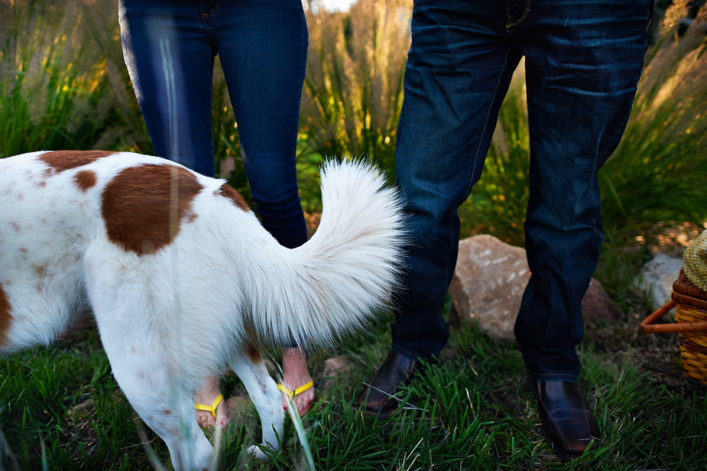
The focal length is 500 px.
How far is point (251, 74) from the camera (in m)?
1.139
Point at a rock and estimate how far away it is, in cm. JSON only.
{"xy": [506, 287], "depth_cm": 163.8}
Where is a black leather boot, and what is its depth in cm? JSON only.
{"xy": [564, 417], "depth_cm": 118.3}
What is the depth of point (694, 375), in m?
1.276
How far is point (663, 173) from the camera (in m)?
1.937
